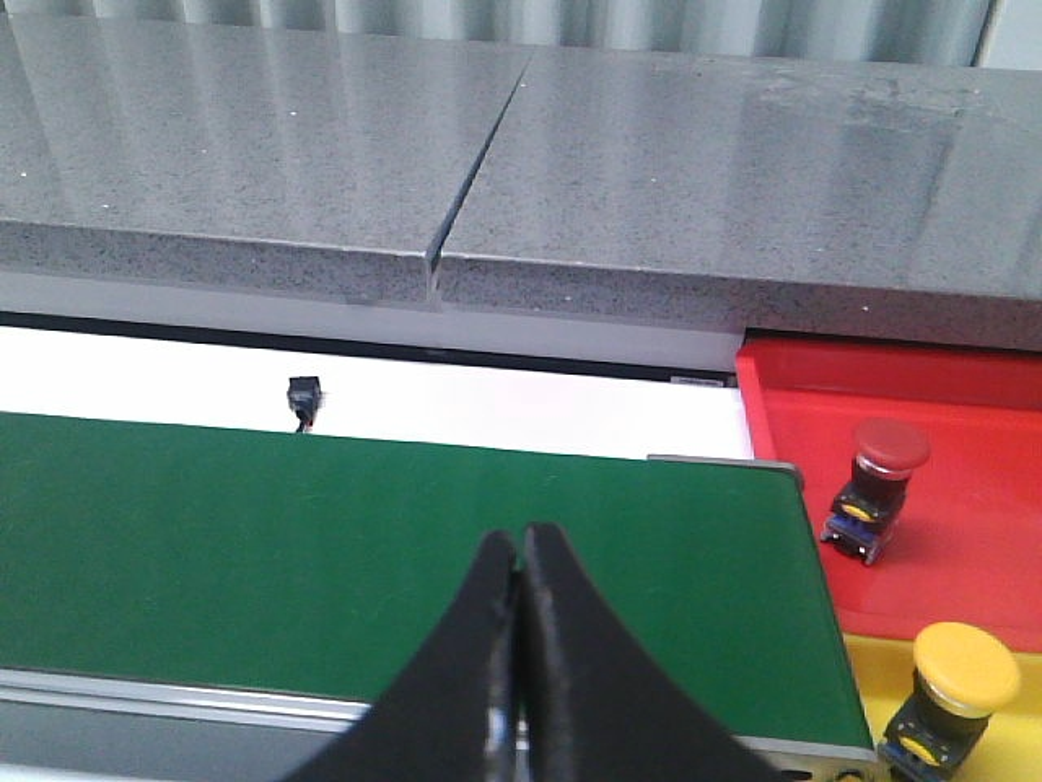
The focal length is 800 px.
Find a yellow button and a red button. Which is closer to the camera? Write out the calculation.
Yellow button: pixel (971, 672), depth ≈ 30.7 cm
Red button: pixel (891, 443), depth ≈ 41.7 cm
Depths: 30.7 < 41.7
Closer: yellow button
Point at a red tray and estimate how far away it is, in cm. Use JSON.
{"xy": [961, 561], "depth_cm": 45.3}
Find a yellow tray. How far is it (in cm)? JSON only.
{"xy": [1006, 756], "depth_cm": 35.9}
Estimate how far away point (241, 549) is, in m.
0.358
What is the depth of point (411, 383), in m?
0.581
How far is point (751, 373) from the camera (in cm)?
55.2
